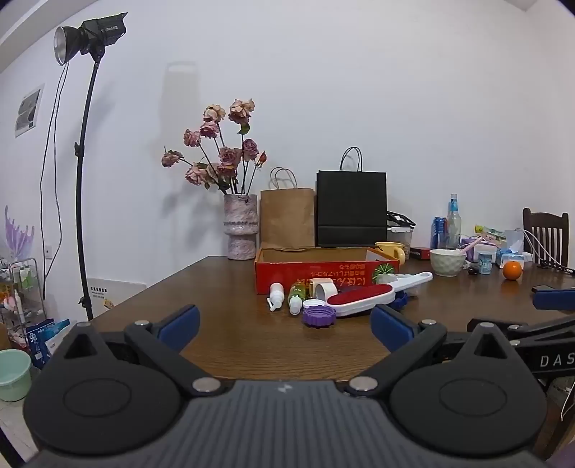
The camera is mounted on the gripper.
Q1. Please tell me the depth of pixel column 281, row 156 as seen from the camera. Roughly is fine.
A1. The image puts pixel column 281, row 156 at a depth of 40 inches.

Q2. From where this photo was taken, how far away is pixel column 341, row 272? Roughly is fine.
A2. Looking through the camera, pixel column 341, row 272 is about 22 inches away.

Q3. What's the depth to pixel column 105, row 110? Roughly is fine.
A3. From the viewpoint of this photo, pixel column 105, row 110 is 41 inches away.

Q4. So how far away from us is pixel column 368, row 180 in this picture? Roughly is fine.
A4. The estimated depth of pixel column 368, row 180 from the camera is 35 inches.

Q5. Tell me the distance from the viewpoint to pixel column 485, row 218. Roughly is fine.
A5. The z-distance from the camera to pixel column 485, row 218 is 38 inches.

